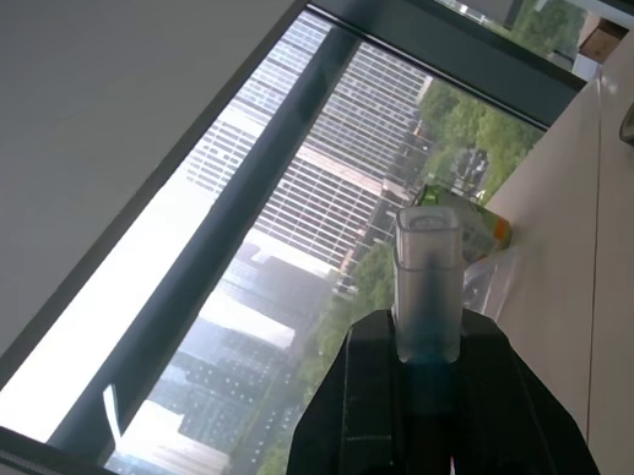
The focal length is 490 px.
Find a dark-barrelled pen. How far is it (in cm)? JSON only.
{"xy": [426, 298], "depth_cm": 7.4}
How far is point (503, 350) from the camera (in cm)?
7.5
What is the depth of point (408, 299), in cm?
7.5
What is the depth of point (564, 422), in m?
0.07
